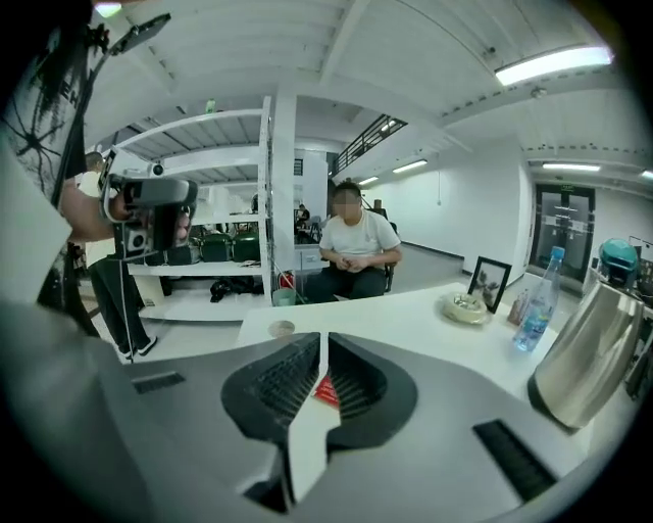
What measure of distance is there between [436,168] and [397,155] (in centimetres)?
106.5

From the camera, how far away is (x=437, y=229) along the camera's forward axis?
3.40 meters

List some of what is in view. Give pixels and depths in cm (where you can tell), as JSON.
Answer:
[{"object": "tea bag", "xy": [324, 389], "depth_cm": 18.3}, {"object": "kettle", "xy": [587, 359]}]

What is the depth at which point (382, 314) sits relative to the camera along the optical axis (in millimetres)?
368

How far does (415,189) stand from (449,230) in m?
1.62

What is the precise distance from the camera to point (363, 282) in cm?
107.6

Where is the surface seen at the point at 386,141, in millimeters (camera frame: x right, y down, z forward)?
(1542, -2923, 3170)

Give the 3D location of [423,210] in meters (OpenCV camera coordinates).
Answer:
(2.762, -1.308, 3.756)

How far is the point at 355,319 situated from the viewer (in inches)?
13.93

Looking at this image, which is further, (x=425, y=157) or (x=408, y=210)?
(x=408, y=210)

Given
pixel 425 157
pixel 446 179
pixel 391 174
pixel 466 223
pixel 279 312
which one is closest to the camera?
pixel 279 312

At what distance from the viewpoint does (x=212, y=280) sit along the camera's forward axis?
1604mm

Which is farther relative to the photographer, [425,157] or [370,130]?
[370,130]

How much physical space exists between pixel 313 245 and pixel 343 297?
3.931 feet

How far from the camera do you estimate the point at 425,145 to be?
8.795 ft

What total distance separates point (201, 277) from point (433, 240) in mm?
4865

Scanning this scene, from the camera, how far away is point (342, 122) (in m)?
4.67

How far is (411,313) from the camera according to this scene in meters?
0.36
